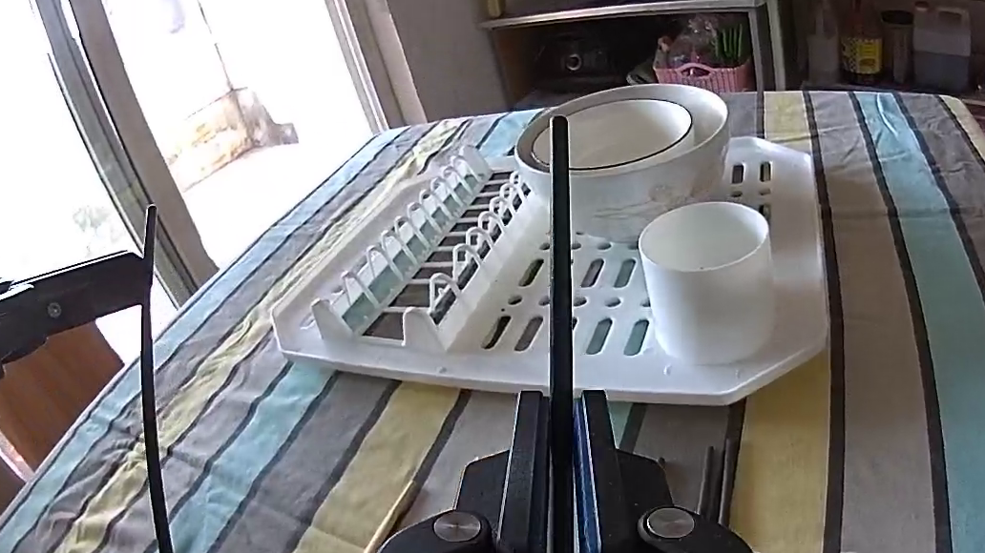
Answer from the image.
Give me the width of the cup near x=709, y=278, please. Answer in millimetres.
about 63 mm

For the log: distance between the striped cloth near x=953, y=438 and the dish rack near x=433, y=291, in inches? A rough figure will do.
about 14 in

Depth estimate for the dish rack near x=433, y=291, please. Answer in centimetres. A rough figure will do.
about 42 cm

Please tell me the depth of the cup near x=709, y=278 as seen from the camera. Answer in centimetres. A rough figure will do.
about 27 cm

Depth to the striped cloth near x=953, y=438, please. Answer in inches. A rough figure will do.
about 9 in

